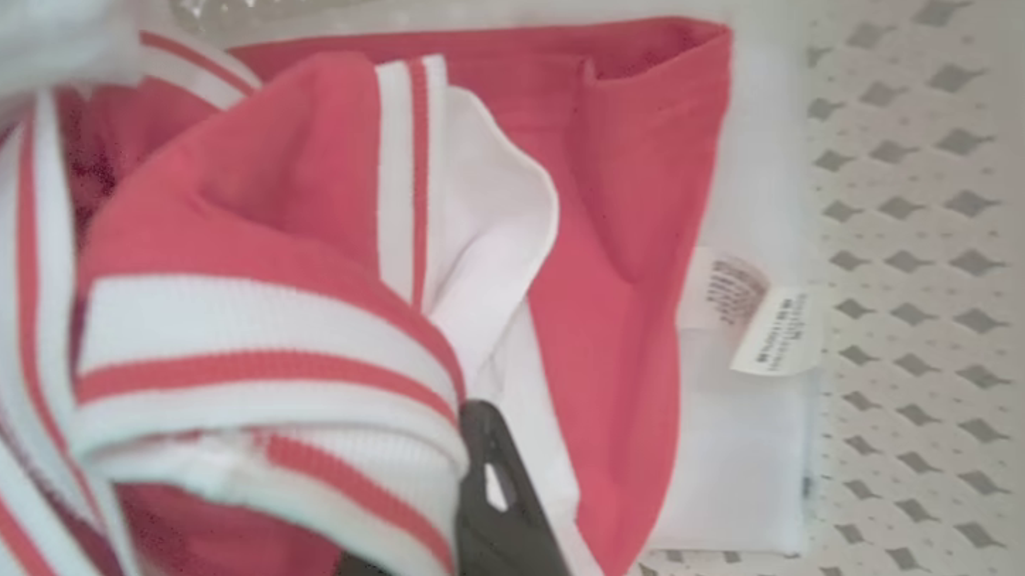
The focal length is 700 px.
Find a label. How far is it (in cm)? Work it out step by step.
Location: (782, 341)
Edge pixels: (775, 375), (781, 287)
Size in the image = sqrt((781 - 775)^2 + (375 - 287)^2) = 88 px
Real size: about 2.5 cm
Distance from the camera = focal length * real size / size in the image = 700 * 2.5 / 88 = 19.9 cm
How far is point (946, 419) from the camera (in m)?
0.161
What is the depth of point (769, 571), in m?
0.210
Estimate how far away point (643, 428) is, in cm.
18.6
